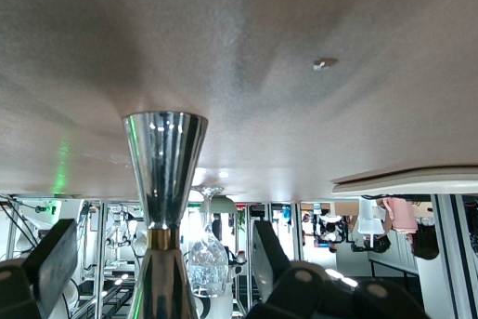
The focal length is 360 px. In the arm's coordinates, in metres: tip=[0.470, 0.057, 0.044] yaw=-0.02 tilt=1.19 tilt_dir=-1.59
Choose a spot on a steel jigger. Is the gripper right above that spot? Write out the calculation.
Steel jigger: pixel (164, 158)
Where the gripper would land: (164, 126)
Error right in the image ≈ 0.001 m
Error up in the image ≈ 0.018 m (as if seen from straight overhead; perspective puts the point's pixel below the landing spot)
Image right, in the arm's axes = (cos(yaw), sin(yaw)) = (cos(-0.02), sin(-0.02)) = (1.000, -0.020)
Image up, in the arm's axes = (-sin(yaw), cos(yaw)) = (0.020, 1.000)
Move = error right · image right + error up · image up = 0.001 · (1.000, -0.020) + 0.018 · (0.020, 1.000) = (0.001, 0.018) m
Target = tip + move = (0.470, 0.057) + (0.001, 0.018) = (0.471, 0.075) m
Length of the move = √(0.001² + 0.018²) = 0.018 m
Lined up (within 0.02 m)? 0.018 < 0.02, so yes
